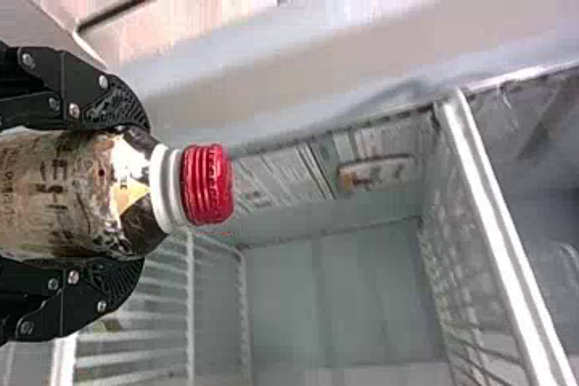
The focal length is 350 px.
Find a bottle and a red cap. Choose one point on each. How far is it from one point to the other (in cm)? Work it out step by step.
Bottle: at (79, 193), depth ≈ 13.1 cm
Red cap: at (205, 172), depth ≈ 13.3 cm
Gap in the image plane ≈ 4.7 cm
Depth gap = 13.3 − 13.1 = 0.2 cm
Distance = √(gap in the image plane² + depth gap²) = √(4.7² + 0.2²) = 4.7 cm
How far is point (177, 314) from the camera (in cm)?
38.1
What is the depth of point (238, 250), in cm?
58.0
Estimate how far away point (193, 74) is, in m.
0.218
